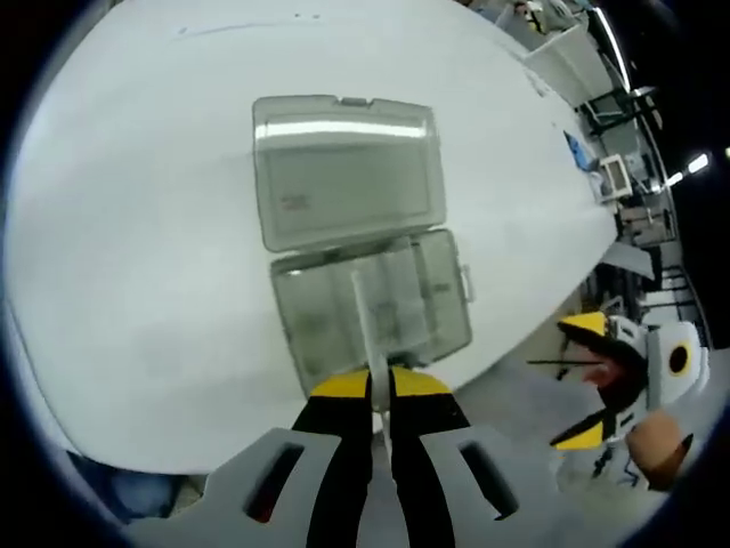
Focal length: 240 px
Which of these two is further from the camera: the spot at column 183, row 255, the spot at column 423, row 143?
spot at column 423, row 143
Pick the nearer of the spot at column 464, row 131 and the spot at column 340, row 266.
spot at column 340, row 266
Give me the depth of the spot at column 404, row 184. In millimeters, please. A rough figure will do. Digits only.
208
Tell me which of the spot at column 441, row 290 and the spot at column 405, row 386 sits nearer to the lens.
spot at column 405, row 386
